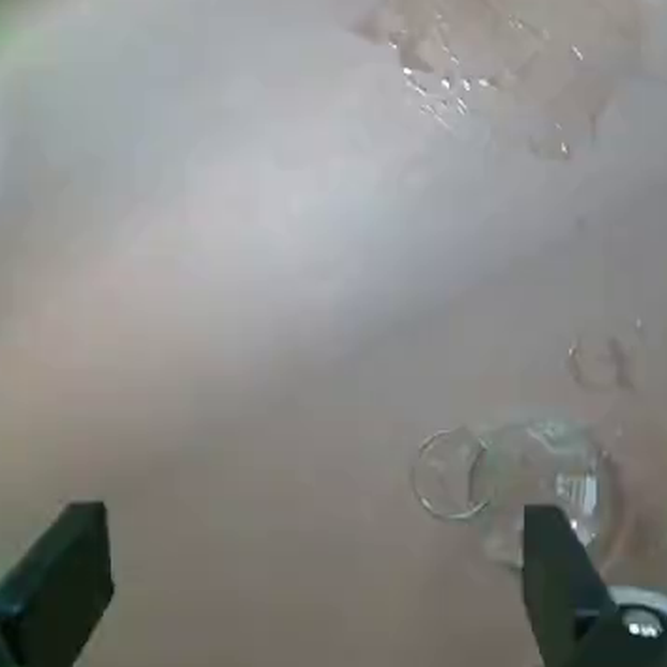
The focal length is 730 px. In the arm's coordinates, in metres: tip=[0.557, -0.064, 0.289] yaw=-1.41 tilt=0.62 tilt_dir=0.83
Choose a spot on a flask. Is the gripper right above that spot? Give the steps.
Flask: pixel (527, 481)
Spot straight below the gripper: (561, 521)
Offset right in the image ≈ -0.018 m
Offset up in the image ≈ 0.021 m
Image right, in the arm's axes = (cos(yaw), sin(yaw)) = (cos(-1.41), sin(-1.41)) = (0.160, -0.987)
Image up, in the arm's axes = (-sin(yaw), cos(yaw)) = (0.987, 0.160)
Move = offset right × image right + offset up × image up = -0.018 × (0.160, -0.987) + 0.021 × (0.987, 0.160) = (0.018, 0.021) m
New position = tip + move = (0.557, -0.064) + (0.018, 0.021) = (0.575, -0.043) m
Length of the move = √(0.018² + 0.021²) = 0.028 m
Lined up (within 0.02 m)? 0.028 ≥ 0.02, so no
